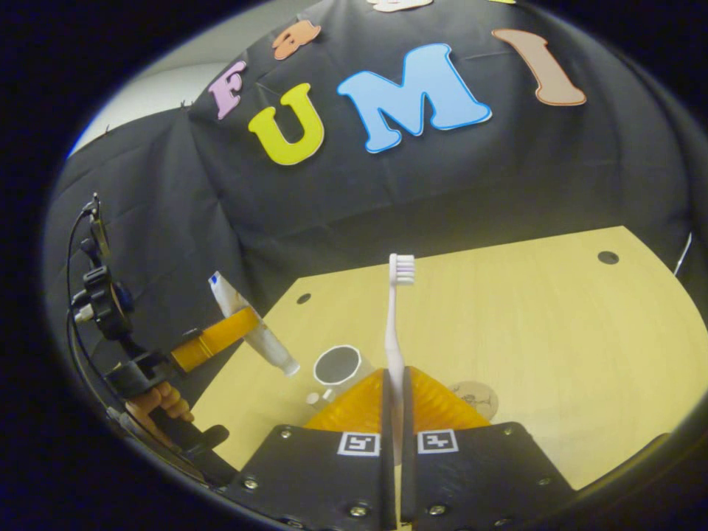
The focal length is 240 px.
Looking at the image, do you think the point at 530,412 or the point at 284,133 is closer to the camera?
the point at 530,412

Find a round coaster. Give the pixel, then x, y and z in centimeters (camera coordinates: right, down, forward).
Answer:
(474, 398), at (14.4, 19.2, 22.6)

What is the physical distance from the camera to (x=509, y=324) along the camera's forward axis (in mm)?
325

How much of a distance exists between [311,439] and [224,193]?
1253mm

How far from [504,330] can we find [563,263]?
0.255 metres

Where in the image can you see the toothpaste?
(270, 347)

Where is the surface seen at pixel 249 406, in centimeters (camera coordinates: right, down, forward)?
(-25.4, 34.8, 40.5)

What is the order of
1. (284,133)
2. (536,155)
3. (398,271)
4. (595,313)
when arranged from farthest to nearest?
(284,133), (536,155), (595,313), (398,271)

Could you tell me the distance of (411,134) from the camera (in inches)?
20.93

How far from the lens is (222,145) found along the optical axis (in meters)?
0.878

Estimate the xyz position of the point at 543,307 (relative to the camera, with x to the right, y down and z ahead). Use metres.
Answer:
(0.327, 0.084, 0.312)

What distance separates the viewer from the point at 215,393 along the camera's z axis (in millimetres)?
489

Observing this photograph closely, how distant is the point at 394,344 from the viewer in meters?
0.145

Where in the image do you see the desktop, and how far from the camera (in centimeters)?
(571, 346), 21.0 centimeters

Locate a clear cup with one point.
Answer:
[335,366]

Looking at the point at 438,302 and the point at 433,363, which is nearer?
the point at 433,363

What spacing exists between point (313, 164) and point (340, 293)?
498 millimetres

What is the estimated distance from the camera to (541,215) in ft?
1.520

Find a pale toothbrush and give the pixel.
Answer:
[394, 358]

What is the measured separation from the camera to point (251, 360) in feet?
1.852

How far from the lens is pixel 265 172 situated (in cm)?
85.9

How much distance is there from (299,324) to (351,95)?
772 mm
